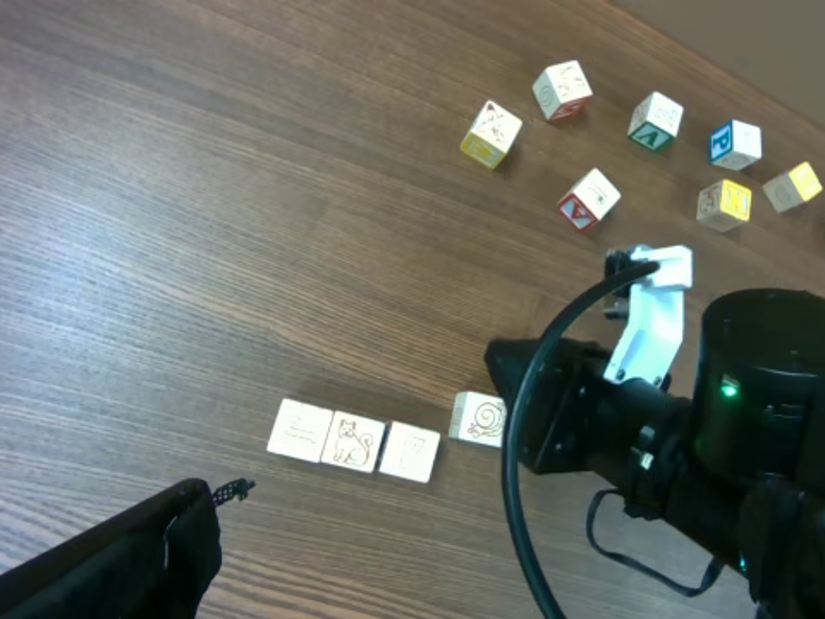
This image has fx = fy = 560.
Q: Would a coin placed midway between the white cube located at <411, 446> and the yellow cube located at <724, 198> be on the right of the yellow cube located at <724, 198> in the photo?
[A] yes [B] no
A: [B] no
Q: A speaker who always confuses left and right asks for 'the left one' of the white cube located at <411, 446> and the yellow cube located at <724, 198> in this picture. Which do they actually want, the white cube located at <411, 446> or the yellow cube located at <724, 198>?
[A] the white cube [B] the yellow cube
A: [B] the yellow cube
